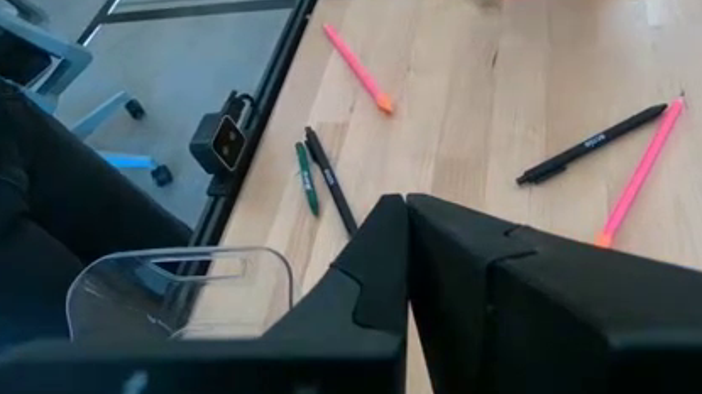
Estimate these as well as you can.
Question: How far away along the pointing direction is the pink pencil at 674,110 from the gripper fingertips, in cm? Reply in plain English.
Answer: Moving straight along its axis, the tool tip reaches the level of the pink pencil at 674,110 after 33.8 cm.

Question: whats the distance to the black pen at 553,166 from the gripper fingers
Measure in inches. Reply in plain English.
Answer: The Euclidean distance from the gripper fingertips to the black pen at 553,166 is 14.8 in.

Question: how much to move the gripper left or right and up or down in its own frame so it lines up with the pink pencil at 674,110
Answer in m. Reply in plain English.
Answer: To line the gripper up with the pink pencil at 674,110 in its own frame, it should move 0.252 m to the right and 0.097 m down.

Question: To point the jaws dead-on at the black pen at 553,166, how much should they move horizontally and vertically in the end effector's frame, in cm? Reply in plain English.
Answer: To line the gripper up with the black pen at 553,166 in its own frame, it should move 14.7 cm to the right and 13.9 cm down.

